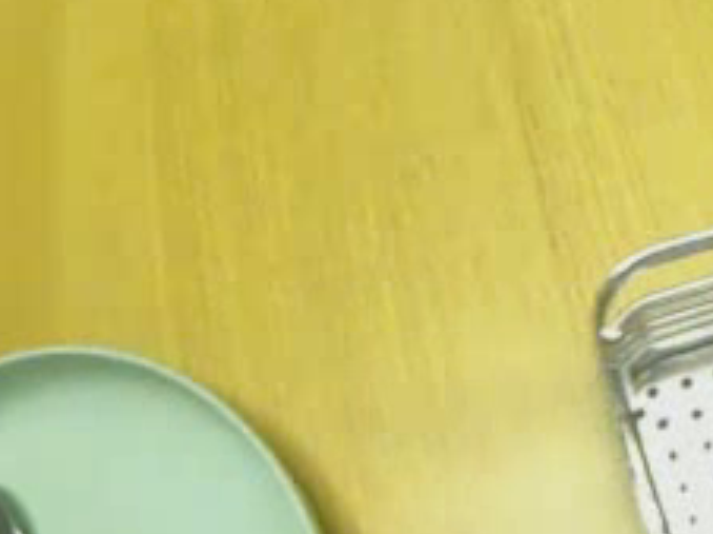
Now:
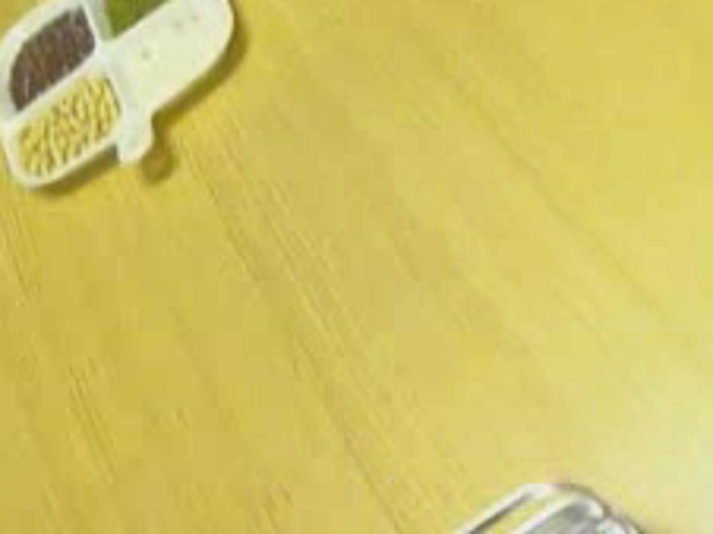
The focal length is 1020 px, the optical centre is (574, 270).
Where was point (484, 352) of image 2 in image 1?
[711, 96]
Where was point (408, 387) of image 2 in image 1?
[614, 105]
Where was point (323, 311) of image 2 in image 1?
[543, 6]
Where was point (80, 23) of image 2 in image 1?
out of view
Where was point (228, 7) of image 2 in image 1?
out of view
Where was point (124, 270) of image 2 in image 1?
out of view
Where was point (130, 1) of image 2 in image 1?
out of view
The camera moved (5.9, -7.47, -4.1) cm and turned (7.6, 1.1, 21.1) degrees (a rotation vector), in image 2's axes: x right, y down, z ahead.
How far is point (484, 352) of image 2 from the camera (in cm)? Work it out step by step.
In image 1: (711, 96)
Lens distortion: too large to triangulate
Estimated depth ≈ 41.2 cm
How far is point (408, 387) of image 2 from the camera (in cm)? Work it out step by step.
In image 1: (614, 105)
Lens distortion: too large to triangulate
Estimated depth ≈ 41.1 cm
